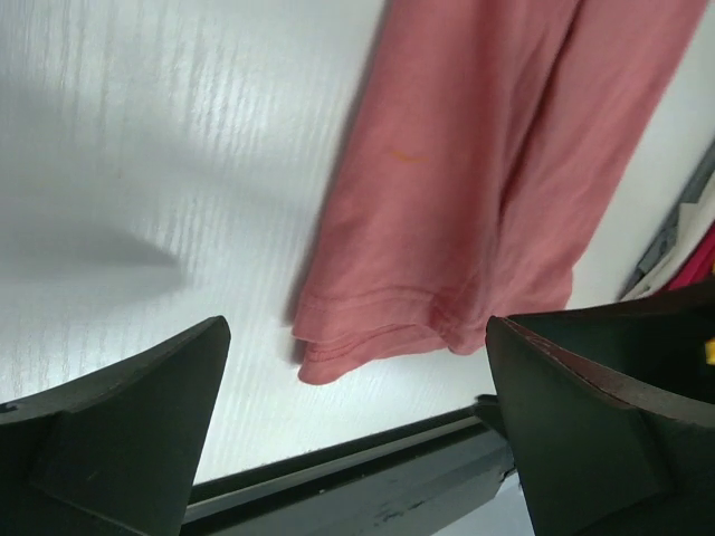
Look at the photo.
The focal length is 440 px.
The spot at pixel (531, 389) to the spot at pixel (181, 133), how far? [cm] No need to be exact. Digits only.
12
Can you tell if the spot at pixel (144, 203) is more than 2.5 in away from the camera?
Yep
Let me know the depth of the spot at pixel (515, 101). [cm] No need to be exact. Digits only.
22
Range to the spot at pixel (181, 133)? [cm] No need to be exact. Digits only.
13
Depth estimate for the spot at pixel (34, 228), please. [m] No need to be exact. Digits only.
0.12
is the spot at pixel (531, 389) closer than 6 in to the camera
Yep
